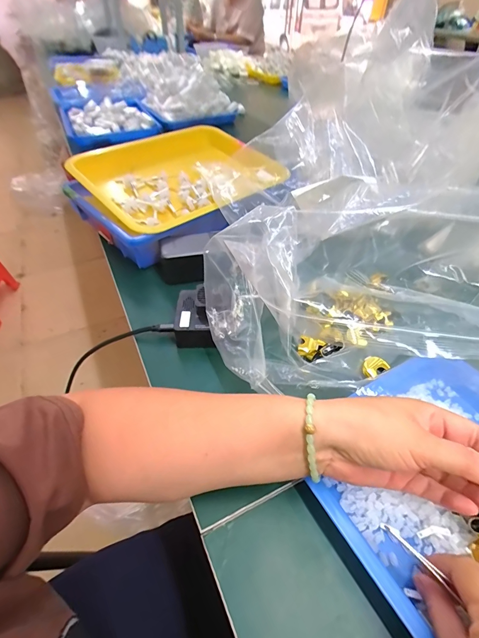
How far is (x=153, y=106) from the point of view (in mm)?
1035

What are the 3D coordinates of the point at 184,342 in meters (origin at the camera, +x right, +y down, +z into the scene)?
(-0.066, 0.028, 0.386)

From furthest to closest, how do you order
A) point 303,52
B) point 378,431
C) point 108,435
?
point 303,52, point 108,435, point 378,431

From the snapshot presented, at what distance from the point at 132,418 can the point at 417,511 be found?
0.244 metres

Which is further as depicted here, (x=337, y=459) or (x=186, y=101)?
(x=186, y=101)

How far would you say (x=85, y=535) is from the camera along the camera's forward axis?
1.726 feet

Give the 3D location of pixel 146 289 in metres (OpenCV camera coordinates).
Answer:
(-0.143, -0.045, 0.495)

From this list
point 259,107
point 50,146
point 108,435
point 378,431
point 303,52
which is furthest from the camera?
point 50,146

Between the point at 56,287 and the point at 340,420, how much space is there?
5.332 feet

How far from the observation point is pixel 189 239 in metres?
0.458

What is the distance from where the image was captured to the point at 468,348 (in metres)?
0.250

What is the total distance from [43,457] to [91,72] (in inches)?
60.82

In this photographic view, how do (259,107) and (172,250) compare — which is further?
(259,107)

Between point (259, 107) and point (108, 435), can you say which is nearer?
point (108, 435)

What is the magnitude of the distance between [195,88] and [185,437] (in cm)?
101.8

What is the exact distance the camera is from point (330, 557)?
0.254 m

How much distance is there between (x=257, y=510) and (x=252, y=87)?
1.517m

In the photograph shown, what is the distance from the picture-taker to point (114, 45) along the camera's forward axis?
153.6 centimetres

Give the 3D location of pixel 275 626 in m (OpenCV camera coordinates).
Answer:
(0.025, 0.215, 0.225)

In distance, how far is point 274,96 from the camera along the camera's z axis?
55.14 inches

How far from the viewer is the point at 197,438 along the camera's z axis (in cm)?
24.5

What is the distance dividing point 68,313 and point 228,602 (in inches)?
55.41

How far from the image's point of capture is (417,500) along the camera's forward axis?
10.45 inches
